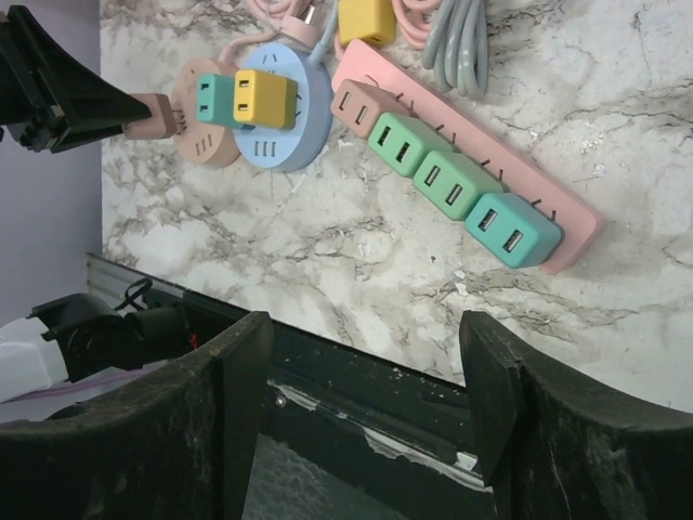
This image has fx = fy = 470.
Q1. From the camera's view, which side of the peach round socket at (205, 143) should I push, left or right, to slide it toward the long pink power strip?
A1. Left.

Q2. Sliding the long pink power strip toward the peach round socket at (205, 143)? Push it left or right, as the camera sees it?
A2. Left.

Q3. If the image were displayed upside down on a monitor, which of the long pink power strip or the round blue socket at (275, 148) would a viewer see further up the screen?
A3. The round blue socket.

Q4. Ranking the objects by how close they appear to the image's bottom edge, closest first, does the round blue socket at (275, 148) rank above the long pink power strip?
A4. Yes.

